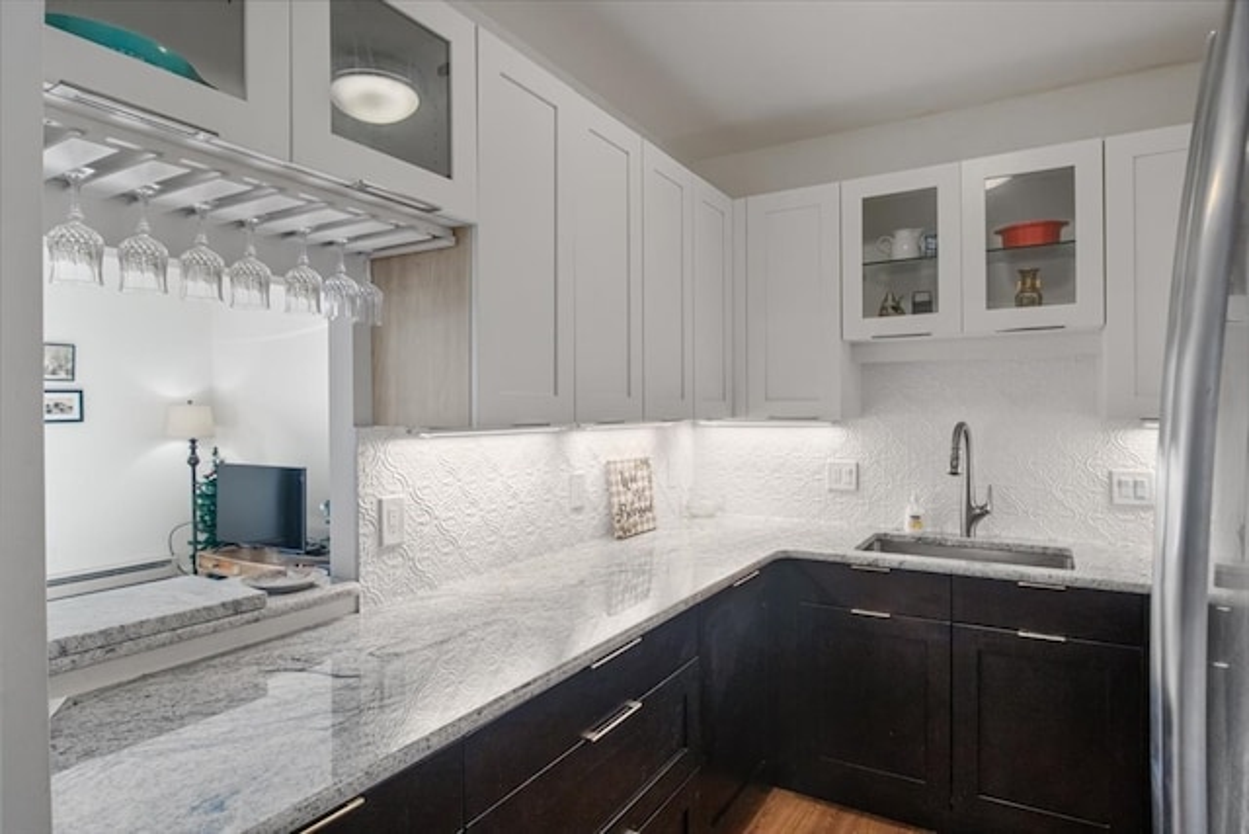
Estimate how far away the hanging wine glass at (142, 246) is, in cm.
114.0
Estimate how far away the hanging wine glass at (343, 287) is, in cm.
150.6
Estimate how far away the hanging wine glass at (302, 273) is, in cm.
143.5
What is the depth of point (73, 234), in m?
1.045
